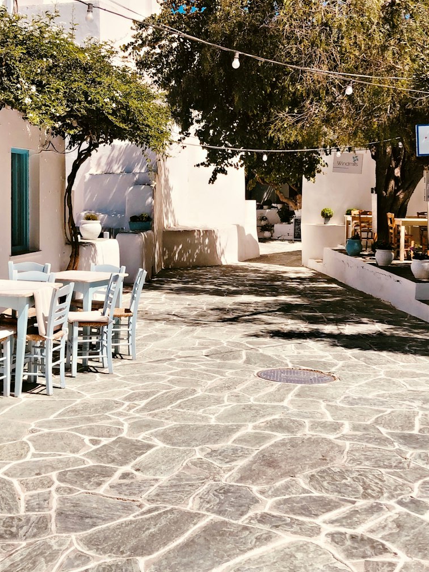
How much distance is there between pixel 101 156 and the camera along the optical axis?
734 inches

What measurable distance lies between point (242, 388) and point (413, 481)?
257 centimetres

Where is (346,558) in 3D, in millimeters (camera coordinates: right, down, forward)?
(674, 1385, 3562)

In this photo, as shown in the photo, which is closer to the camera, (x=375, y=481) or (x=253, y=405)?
(x=375, y=481)

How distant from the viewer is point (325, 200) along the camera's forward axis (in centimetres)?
2383

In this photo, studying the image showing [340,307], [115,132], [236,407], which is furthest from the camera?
[340,307]

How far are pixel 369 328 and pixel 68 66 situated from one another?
235 inches

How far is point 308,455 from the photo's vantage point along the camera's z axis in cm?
499

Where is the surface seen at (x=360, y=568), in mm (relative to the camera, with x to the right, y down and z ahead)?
(720, 1396, 3456)

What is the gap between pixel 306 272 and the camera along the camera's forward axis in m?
20.1

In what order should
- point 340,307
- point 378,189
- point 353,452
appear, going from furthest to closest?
point 378,189 > point 340,307 > point 353,452

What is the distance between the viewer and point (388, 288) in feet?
45.9

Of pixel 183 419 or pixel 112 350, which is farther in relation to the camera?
pixel 112 350

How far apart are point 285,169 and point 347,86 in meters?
5.17

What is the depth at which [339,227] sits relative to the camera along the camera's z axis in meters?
21.9

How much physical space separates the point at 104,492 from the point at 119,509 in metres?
0.27

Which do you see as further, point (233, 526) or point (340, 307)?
point (340, 307)

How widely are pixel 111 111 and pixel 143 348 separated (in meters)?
3.49

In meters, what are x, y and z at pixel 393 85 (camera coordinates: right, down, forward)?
(3.12, -3.48, 11.65)

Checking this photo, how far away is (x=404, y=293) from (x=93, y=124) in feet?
21.9

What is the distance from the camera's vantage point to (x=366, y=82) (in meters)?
12.3

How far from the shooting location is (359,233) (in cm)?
1923

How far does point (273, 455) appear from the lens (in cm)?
498
